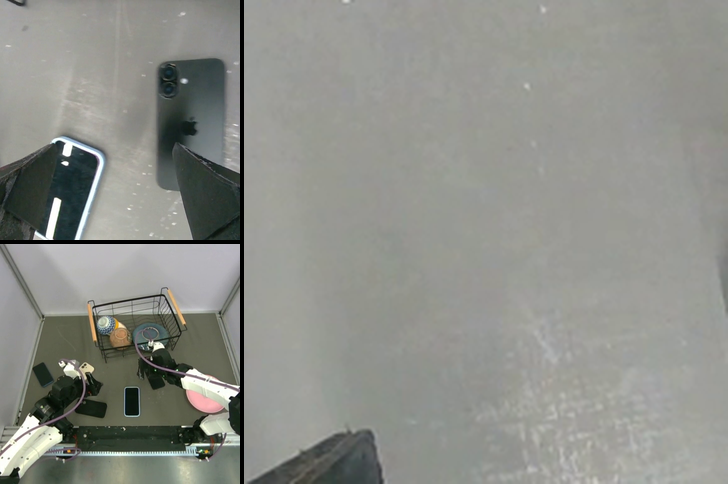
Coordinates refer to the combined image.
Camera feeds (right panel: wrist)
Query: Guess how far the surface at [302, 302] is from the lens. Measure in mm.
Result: 288
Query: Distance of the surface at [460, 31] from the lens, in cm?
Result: 32.1
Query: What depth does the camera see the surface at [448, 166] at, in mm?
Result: 310
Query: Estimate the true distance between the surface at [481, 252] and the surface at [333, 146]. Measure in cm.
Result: 5.3
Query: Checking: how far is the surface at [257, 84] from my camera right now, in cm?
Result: 29.7
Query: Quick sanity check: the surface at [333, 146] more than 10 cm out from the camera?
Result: yep
